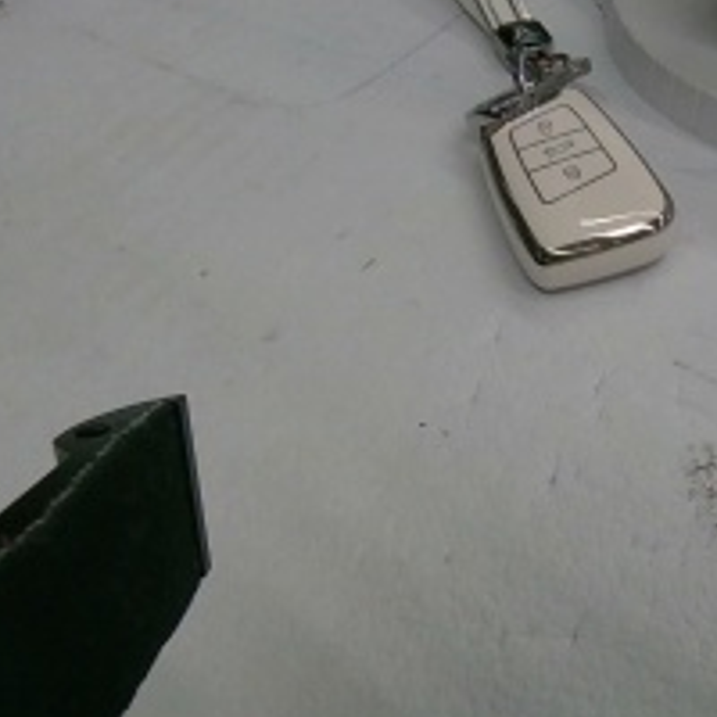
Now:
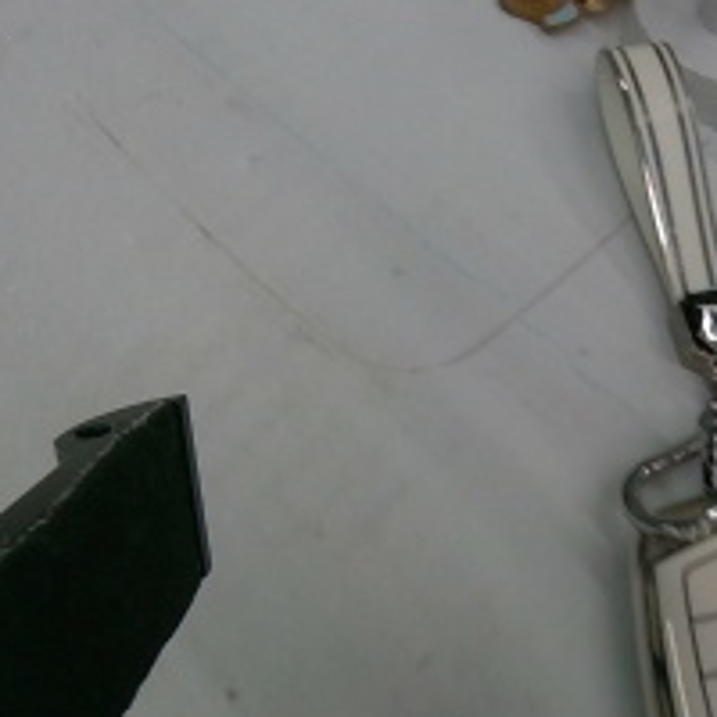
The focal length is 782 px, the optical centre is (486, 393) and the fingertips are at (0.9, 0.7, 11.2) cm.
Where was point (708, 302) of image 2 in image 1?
[517, 26]
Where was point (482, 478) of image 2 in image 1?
[371, 143]
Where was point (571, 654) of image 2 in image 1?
[446, 213]
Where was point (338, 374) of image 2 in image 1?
[264, 113]
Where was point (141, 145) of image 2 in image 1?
[112, 34]
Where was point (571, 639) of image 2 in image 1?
[445, 206]
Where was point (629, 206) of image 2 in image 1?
[459, 5]
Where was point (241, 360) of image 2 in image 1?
[195, 118]
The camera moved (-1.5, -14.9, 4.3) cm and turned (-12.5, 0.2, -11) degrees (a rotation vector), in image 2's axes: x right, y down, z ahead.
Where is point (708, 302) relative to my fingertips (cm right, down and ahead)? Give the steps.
Same point in image 1: (517, 26)
Lens distortion: small
Corrected for the turn = (517, 26) rotated by (12.5, -0.2, 11) degrees = (616, -194)
Shift in y = -194 - 302 = -496 px
Pixels from centre = -194 - 393 = -587 px
Depth = (focal length · move down - pixels from centre · move ahead) / shift = (782 · (-14.9) - (-587) · 4.3) / (-496) = (-11651.8 - (-2524.1)) / (-496) = -9127.7 / (-496) = 18.4 cm
Right of the camera = (x - centre x) · depth / focal length = (708 - 486) · 18.4 / 782 = 5.2 cm
Down from the camera = (y - centre y) · depth / focal length = (302 - 393) · 18.4 / 782 = -2.1 cm
From the fingertips = (right, down, depth) - fingertips = (5.2, -2.1, 18.4) - (0.9, 0.7, 11.2) = (4.3, -2.8, 7.2) cm
Between the fingers? no
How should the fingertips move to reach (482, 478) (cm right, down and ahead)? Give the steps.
Same point in image 1: (371, 143)
Lens distortion: small
Corrected for the turn = (371, 143) rotated by (12.5, -0.2, 11) degrees = (429, -82)
Shift in y = -82 - 478 = -560 px
Pixels from centre = -82 - 393 = -475 px
Depth = (focal length · move down - pixels from centre · move ahead) / shift = (782 · (-14.9) - (-475) · 4.3) / (-560) = (-11651.8 - (-2042.5)) / (-560) = -9609.3 / (-560) = 17.2 cm
Right of the camera = (x - centre x) · depth / focal length = (482 - 486) · 17.2 / 782 = -0.1 cm
Down from the camera = (y - centre y) · depth / focal length = (478 - 393) · 17.2 / 782 = 1.9 cm
From the fingertips = (right, down, depth) - fingertips = (-0.1, 1.9, 17.2) - (0.9, 0.7, 11.2) = (-1.0, 1.2, 6.0) cm
Between the fingers? no
